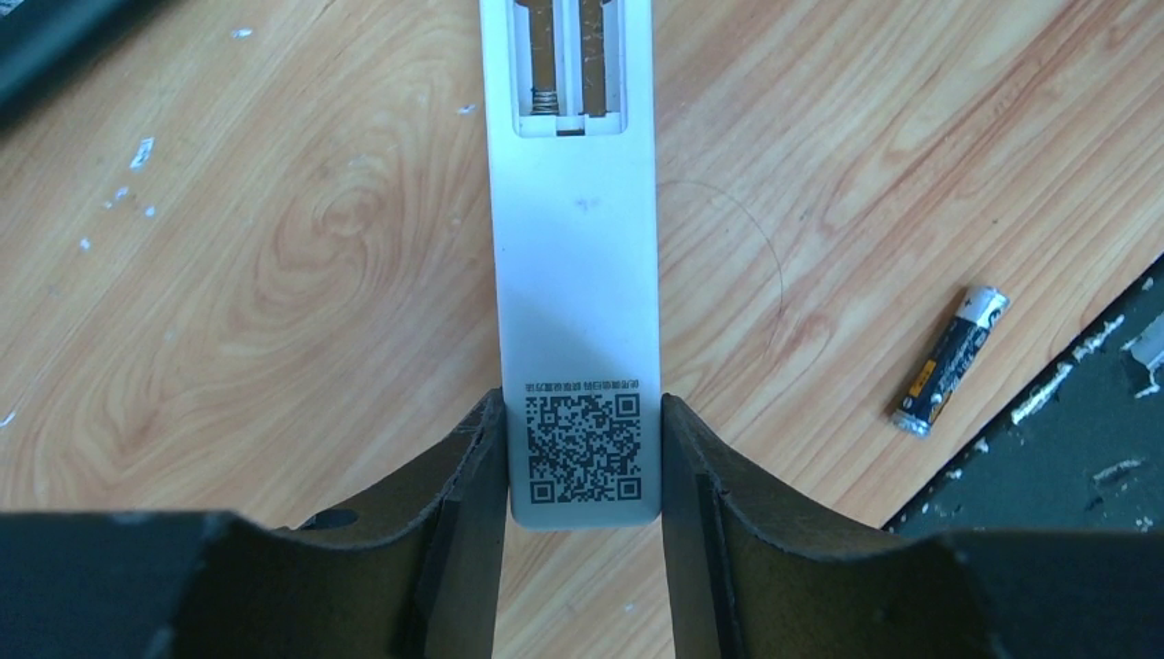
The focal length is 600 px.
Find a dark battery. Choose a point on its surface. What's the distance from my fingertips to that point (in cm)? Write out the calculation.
Where the fingertips would meet: at (586, 404), depth: about 14.9 cm
Dark battery: at (960, 343), depth: about 15.1 cm
Ahead = object depth - fingertip depth = 15.1 - 14.9 = 0.2 cm
Right of the fingertips: about 9.6 cm
Down from the fingertips: about -1.5 cm
Distance = sqrt(ahead^2 + right^2 + down^2) = sqrt(0.2^2 + 9.6^2 + (-1.5)^2) = 9.7 cm
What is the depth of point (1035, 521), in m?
0.169
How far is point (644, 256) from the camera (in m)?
0.127
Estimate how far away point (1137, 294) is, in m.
0.160
